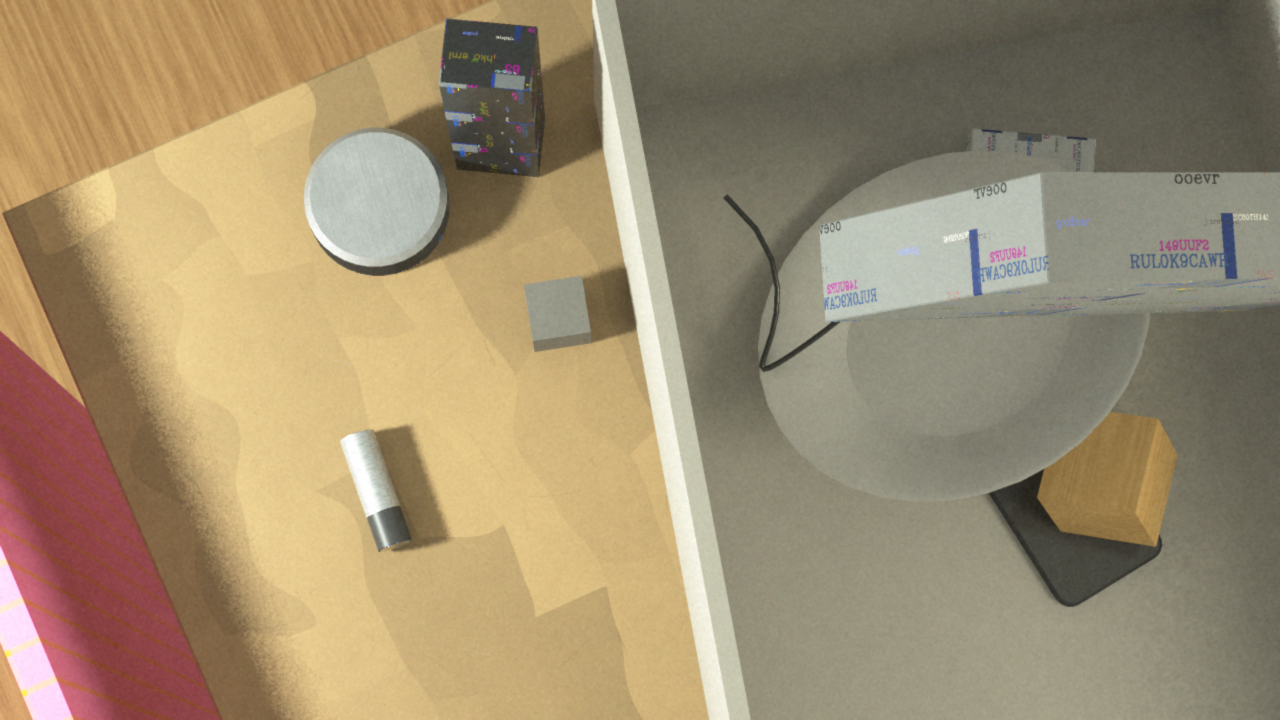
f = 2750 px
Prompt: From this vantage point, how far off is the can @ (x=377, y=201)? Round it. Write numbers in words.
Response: Five feet

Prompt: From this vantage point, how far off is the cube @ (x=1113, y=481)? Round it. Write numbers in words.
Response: Five feet

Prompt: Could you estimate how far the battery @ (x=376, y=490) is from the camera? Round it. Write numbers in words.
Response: Five feet

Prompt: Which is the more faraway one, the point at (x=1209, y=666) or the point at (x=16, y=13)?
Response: The point at (x=16, y=13)

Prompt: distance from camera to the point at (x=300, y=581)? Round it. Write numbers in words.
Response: Five feet

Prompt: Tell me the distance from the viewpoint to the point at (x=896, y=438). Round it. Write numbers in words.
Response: Five feet

